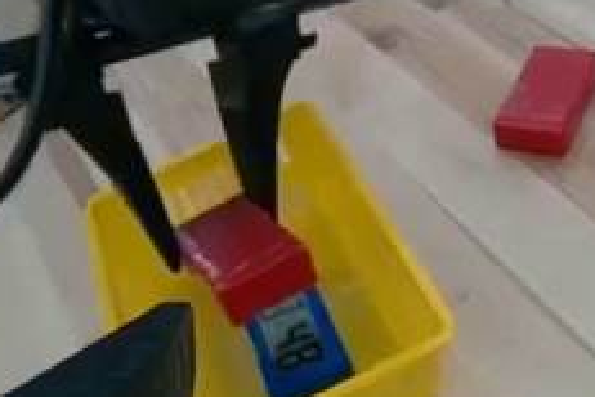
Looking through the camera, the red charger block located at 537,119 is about 0.395 meters away.
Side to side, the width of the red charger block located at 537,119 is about 0.036 meters.
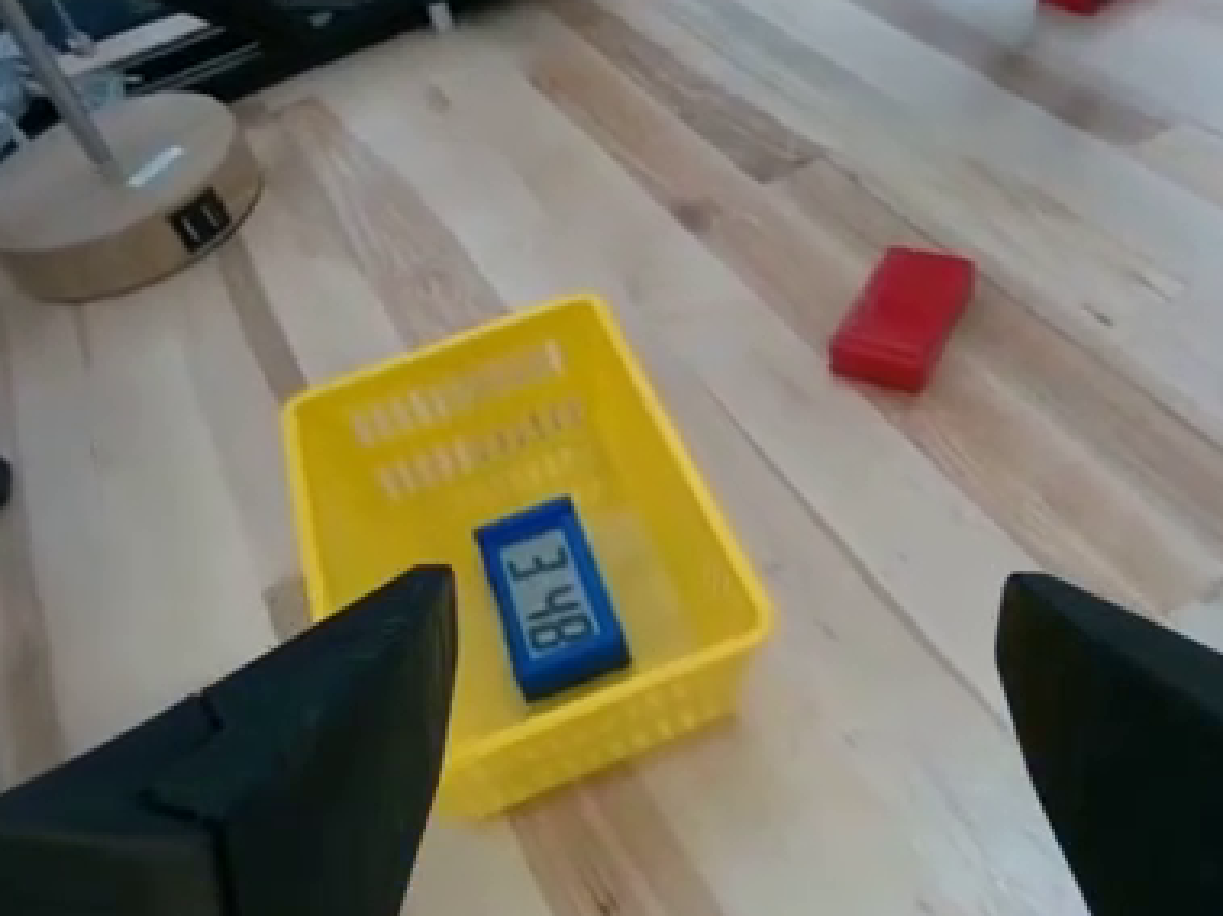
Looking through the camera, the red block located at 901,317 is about 0.387 meters away.
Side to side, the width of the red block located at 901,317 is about 0.034 meters.
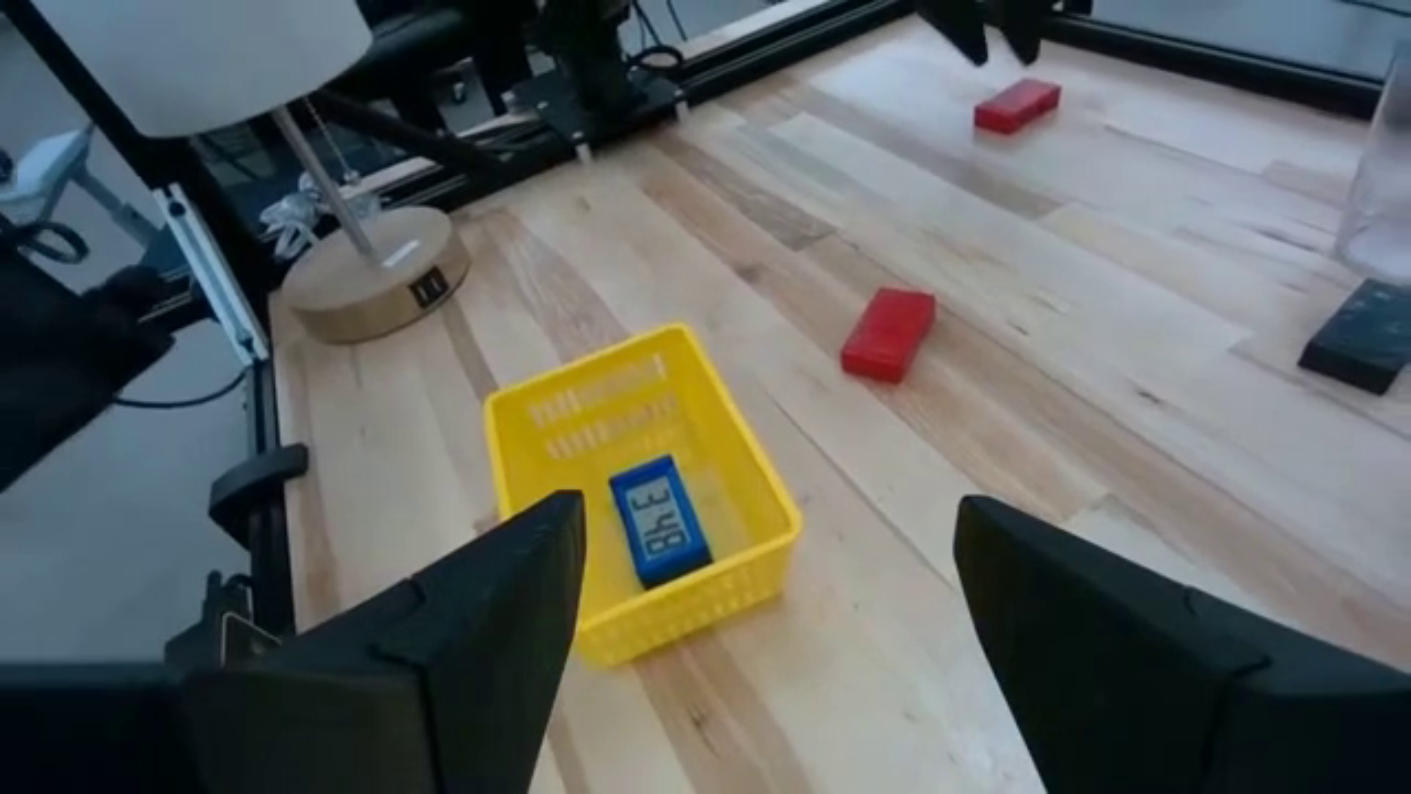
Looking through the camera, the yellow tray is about 0.389 meters away.
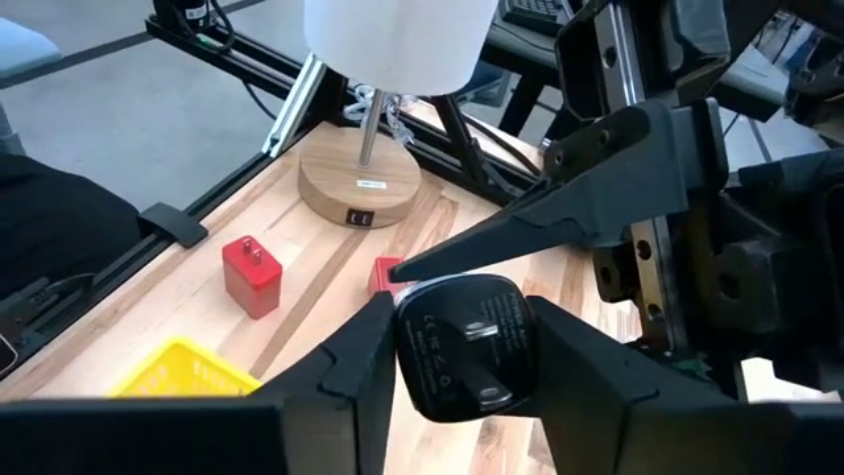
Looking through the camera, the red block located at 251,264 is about 0.341 meters away.
